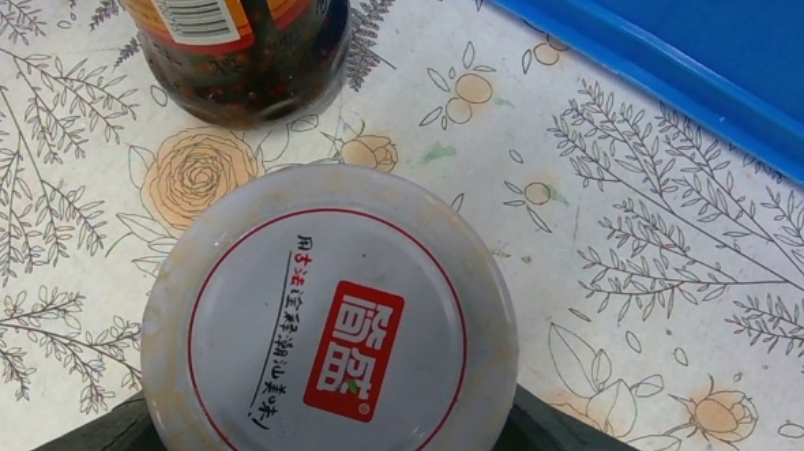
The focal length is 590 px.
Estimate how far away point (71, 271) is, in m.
0.196
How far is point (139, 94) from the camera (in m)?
0.207
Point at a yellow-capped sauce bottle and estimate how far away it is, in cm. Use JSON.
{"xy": [243, 26], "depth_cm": 14.8}
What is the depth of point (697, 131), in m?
0.200
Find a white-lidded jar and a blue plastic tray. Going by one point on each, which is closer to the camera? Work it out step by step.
White-lidded jar: at (331, 337), depth ≈ 9.3 cm
Blue plastic tray: at (769, 47), depth ≈ 16.3 cm
Depths: 9.3 < 16.3
Closer to the camera: white-lidded jar
